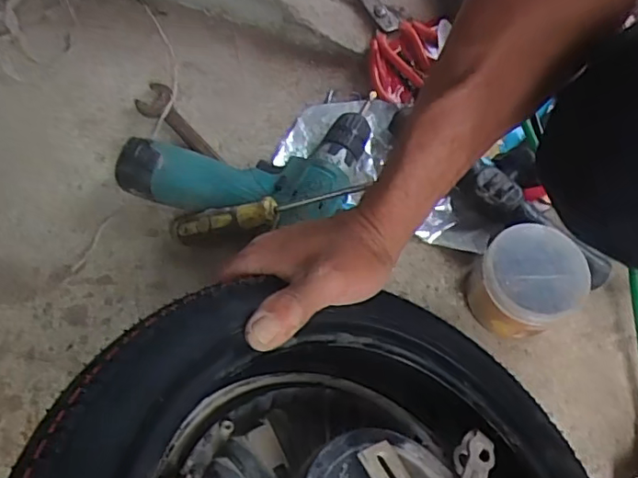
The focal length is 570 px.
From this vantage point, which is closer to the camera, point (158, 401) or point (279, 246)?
point (158, 401)

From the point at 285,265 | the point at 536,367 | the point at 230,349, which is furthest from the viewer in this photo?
the point at 536,367

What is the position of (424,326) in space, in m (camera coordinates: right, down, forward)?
(0.074, 0.062, 0.403)

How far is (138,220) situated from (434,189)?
30.1cm

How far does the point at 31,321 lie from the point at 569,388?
0.476m

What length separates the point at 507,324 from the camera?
490 millimetres

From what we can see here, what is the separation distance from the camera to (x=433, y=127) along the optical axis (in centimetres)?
36.4

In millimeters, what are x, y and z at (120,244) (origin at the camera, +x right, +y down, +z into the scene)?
(-187, 5, 540)

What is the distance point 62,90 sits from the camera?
61.1cm

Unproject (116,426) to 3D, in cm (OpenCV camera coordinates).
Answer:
(-9.5, 8.8, 27.0)

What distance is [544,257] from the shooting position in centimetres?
47.1

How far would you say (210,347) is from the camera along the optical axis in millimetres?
311

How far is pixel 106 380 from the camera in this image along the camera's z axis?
0.283m

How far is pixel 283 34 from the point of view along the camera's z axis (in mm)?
633

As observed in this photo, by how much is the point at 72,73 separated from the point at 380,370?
468 millimetres

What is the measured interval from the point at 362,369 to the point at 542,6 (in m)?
0.249

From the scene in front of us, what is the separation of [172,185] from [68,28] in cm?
26.5

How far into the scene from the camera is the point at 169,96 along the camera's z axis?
23.73 inches

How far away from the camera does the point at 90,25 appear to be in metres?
0.645

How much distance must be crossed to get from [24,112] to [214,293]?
38.4cm

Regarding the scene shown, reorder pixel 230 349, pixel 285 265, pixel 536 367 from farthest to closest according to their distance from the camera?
pixel 536 367 > pixel 285 265 > pixel 230 349

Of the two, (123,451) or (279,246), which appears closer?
(123,451)

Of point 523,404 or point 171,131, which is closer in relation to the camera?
point 523,404
